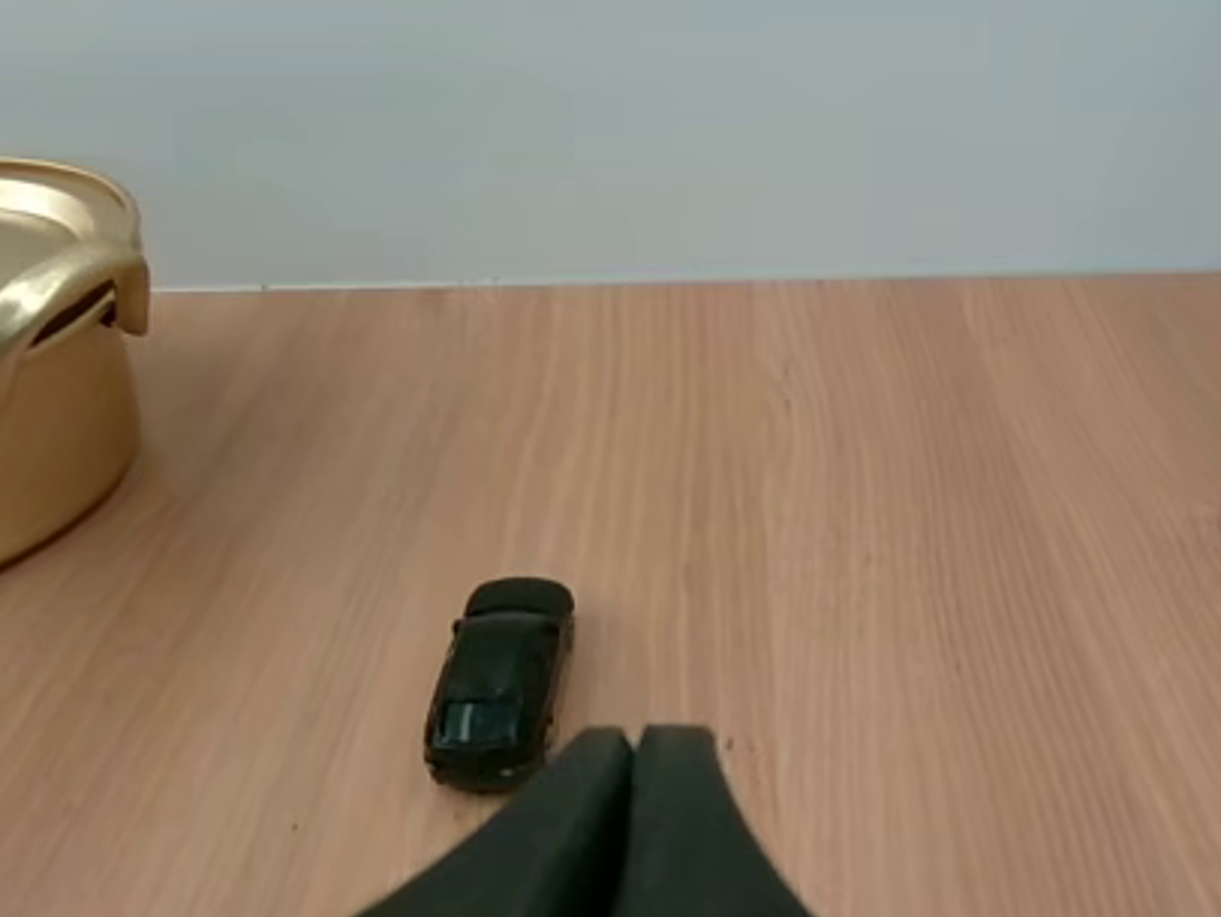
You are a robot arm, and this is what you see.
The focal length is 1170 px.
- To grasp the car, what opening width is needed in inches?
- 1.1 inches.
- What's the range from the camera to the car in inches?
- 10.7 inches.
